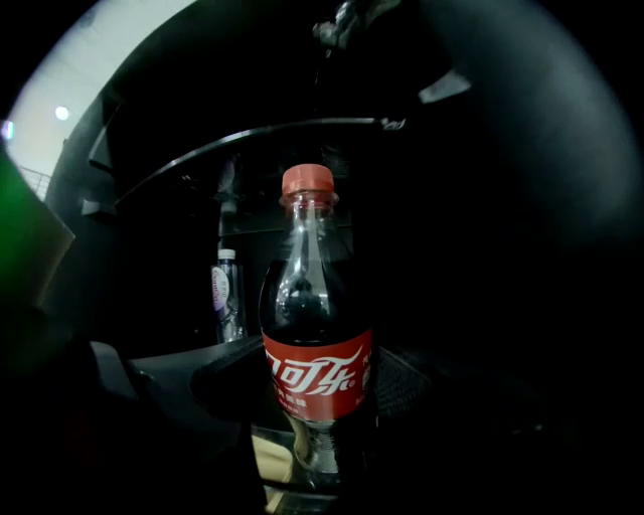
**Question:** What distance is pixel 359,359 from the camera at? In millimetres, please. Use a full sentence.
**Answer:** Pixel 359,359 appears at a camera distance of 62 millimetres.

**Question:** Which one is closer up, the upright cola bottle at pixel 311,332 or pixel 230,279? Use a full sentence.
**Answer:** For the upright cola bottle at pixel 311,332 versus pixel 230,279, closer to the camera is the upright cola bottle at pixel 311,332.

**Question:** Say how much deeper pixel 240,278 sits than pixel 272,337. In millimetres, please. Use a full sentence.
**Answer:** The camera's distance to pixel 240,278 is greater than its distance to pixel 272,337 by 219 millimetres.

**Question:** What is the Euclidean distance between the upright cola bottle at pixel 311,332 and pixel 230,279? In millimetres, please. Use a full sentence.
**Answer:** A straight line from the upright cola bottle at pixel 311,332 to pixel 230,279 would be 262 millimetres long.

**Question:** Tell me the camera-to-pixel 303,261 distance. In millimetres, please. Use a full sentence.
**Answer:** The distance between the lens and pixel 303,261 is 67 millimetres.

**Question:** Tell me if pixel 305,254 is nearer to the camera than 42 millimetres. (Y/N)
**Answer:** N

